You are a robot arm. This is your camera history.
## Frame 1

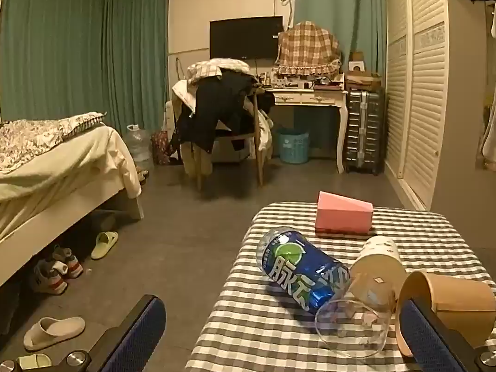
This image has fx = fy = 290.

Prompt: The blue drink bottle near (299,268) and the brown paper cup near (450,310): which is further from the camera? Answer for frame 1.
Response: the blue drink bottle

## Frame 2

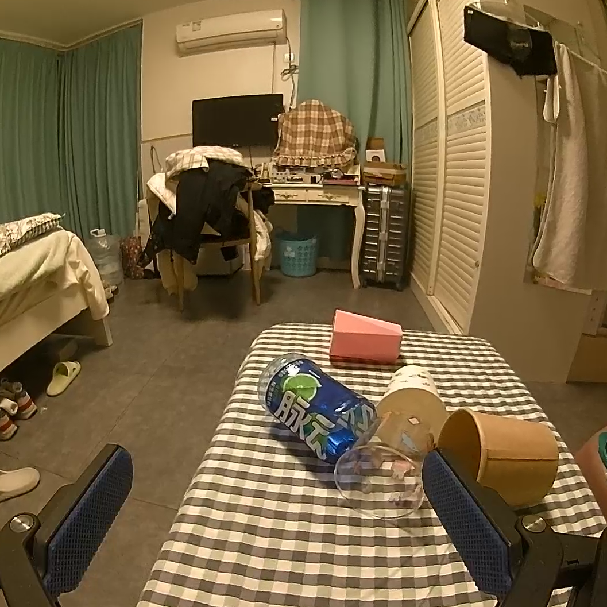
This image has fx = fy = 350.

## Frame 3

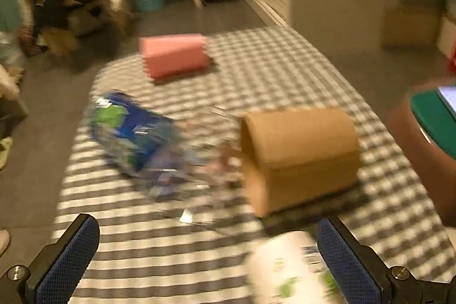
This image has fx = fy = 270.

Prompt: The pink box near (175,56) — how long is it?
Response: 9.6 cm

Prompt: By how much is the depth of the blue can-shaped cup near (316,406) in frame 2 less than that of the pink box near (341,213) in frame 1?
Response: 16.5 cm

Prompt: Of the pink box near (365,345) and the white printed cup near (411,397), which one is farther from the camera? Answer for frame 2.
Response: the pink box

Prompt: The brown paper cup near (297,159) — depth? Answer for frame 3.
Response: 17.3 cm

